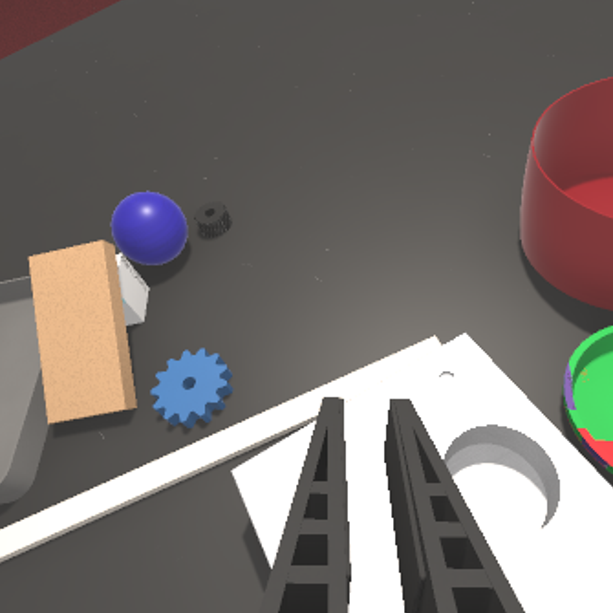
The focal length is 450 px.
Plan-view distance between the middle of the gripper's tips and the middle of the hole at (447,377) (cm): 6.9
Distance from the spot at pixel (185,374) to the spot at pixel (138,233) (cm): 11.4
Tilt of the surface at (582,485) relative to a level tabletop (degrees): 0
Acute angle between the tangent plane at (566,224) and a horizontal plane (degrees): 88
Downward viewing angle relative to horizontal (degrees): 51
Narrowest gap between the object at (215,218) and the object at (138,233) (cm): 0.8
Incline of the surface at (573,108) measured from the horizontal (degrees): 89
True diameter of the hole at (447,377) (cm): 0.7
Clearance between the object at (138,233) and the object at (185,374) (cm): 8.6
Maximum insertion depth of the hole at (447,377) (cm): 0.3
